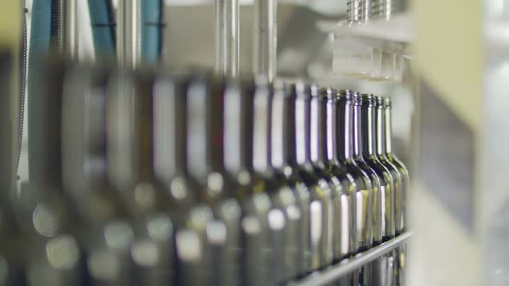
From where the picture was taken, the bottle neck at [121, 132] is about 695 millimeters away.
The straight-line distance between the dark bottle at [292, 176] and the bottle neck at [121, 132] is 232 millimeters.
The segment joining the spot at pixel [175, 83] and the spot at pixel [468, 218] has a length of 279 millimeters.
The nearer to the camera, of the spot at pixel [175, 83] and the dark bottle at [292, 176], is the spot at pixel [175, 83].
